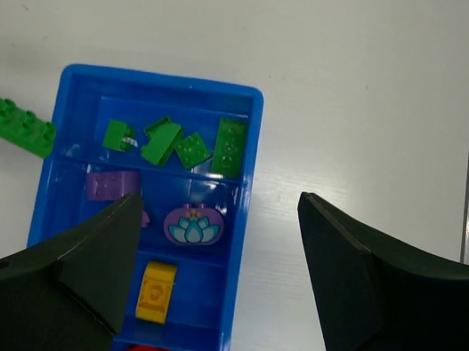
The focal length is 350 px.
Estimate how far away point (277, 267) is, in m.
0.394
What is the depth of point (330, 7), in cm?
43.1
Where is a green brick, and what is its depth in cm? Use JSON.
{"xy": [15, 124], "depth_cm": 25.0}
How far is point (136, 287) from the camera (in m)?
0.385
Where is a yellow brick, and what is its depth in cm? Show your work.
Position in the image: (157, 284)
Edge pixels: (149, 320), (162, 263)
Size in pixels = √((162 − 149)² + (320 − 263)²) = 58 px
Physical size ≈ 5.8 cm
Distance = focal length × physical size ÷ size in pixels = 350 × 5.8 ÷ 58 = 35.0 cm
